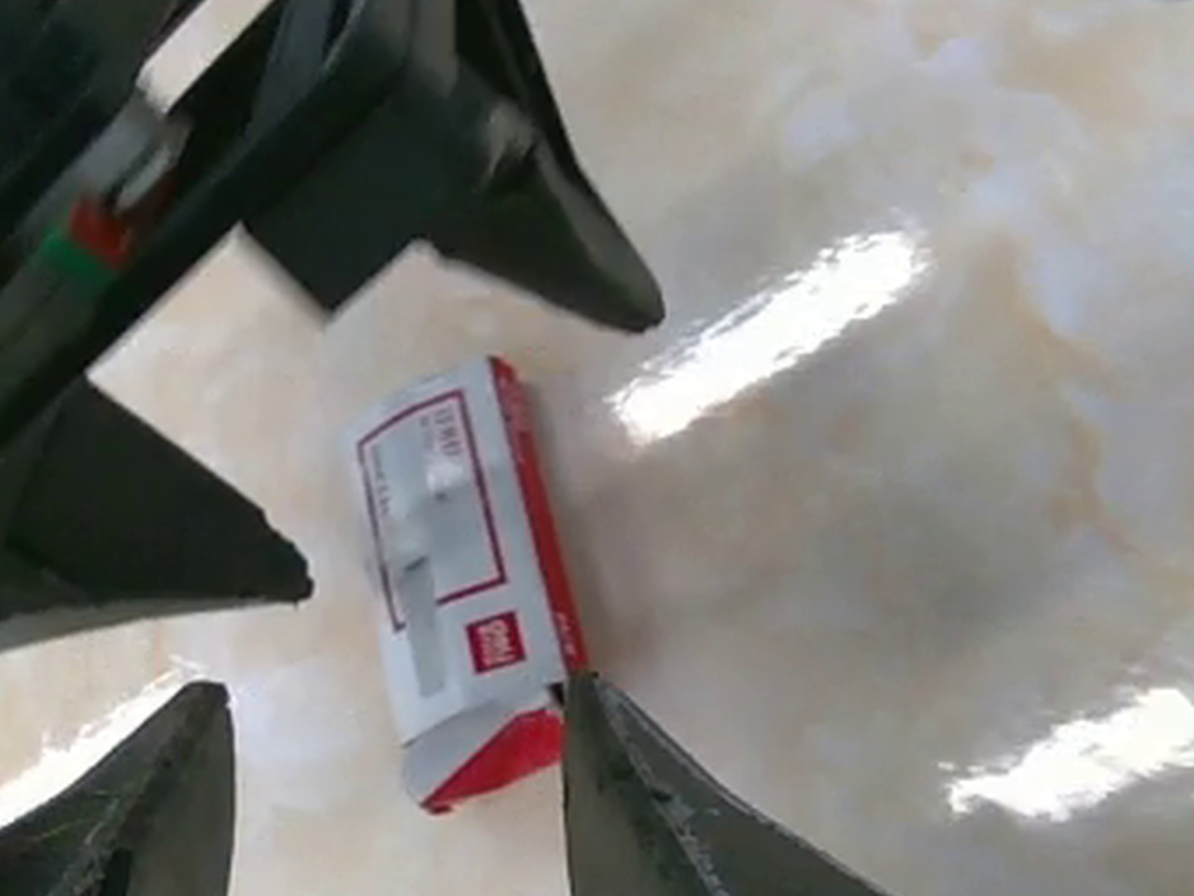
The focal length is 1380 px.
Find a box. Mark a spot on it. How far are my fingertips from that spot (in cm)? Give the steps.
Where the fingertips would meet: pixel (399, 712), depth ≈ 14.9 cm
Box: pixel (453, 498), depth ≈ 26.4 cm
Ahead = object depth - fingertip depth = 26.4 - 14.9 = 11.5 cm
Right of the fingertips ≈ 0.7 cm
Down from the fingertips ≈ -2.5 cm
Straight-line distance = √(ahead² + right² + down²) = √(11.5² + 0.7² + (-2.5)²) = 11.8 cm
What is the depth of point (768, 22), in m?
0.27
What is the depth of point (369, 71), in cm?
11.3
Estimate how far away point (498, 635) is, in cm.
24.9
